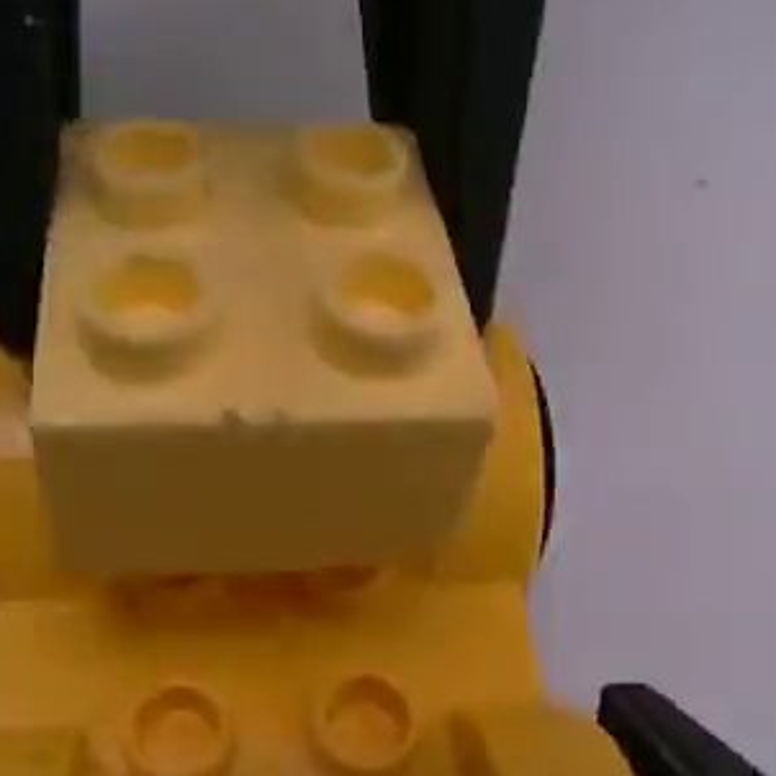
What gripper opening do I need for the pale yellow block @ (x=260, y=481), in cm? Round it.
about 3 centimeters
